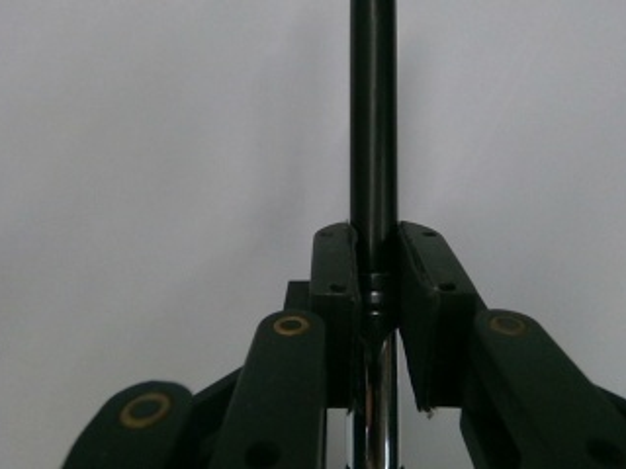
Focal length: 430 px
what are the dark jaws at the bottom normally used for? gripping and holding things
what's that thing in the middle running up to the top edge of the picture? a thin, shiny black rod
How far is the spot at (69, 423) from where the picture was taken (cm)? roughly 13.4 cm
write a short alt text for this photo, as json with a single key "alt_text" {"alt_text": "dark gripper jaws on either side of an upright black and chrome rod, against a plain pale grey background"}
